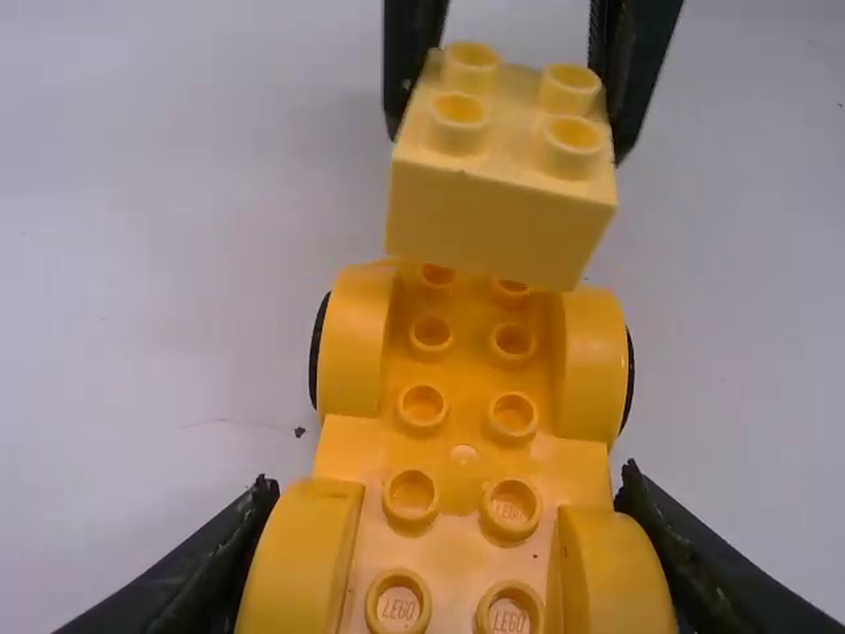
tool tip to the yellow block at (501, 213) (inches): 2.2
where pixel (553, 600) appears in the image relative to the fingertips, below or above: below
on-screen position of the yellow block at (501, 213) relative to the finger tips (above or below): above
